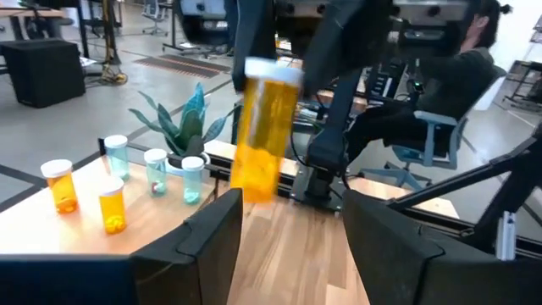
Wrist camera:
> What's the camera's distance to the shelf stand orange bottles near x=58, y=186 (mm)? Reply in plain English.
The estimated depth of the shelf stand orange bottles near x=58, y=186 from the camera is 311 millimetres.
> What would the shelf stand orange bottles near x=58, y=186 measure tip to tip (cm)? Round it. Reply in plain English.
End to end, the shelf stand orange bottles near x=58, y=186 spans about 7 centimetres.
